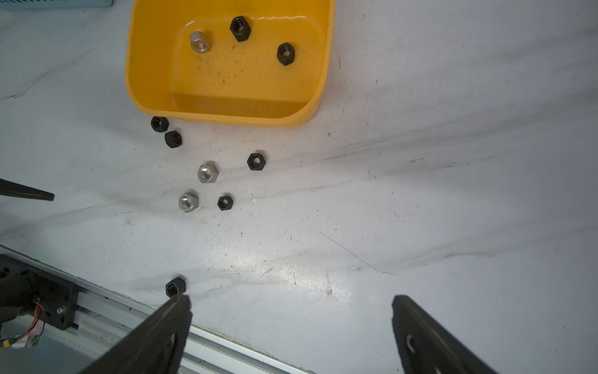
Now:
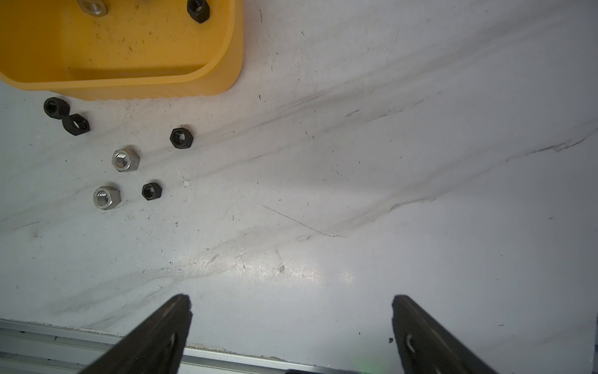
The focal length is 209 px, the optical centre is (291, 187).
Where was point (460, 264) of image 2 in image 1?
[514, 327]
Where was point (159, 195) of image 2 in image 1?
[230, 207]
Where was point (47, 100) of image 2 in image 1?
[154, 117]
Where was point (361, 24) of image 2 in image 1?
[435, 79]
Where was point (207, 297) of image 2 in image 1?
[259, 303]
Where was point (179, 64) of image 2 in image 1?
[262, 98]
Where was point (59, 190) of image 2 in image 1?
[151, 189]
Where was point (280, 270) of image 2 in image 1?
[328, 293]
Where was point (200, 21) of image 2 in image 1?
[285, 64]
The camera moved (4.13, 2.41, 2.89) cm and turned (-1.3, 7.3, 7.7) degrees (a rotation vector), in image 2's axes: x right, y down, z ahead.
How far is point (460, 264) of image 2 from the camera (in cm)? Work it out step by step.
Same point in image 1: (514, 327)
Lens distortion: small, but non-square pixels can throw off triangulation
Depth ≈ 22.7 cm
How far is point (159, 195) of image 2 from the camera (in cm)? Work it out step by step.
Same point in image 1: (230, 207)
Lens distortion: small
Without the rotation = (230, 207) rotated by (1.3, -7.3, -7.7) degrees = (203, 213)
Parallax in x = 203 − 159 = 44 px
Pixels from centre = 203 − 291 = -88 px
Depth = (focal length × move right − pixels from centre × move ahead) / parallax = (209 × 4.13 − (-88) × 2.89) / 44 = (863.17 − (-254.32)) / 44 = 1117.49 / 44 = 25.4 cm
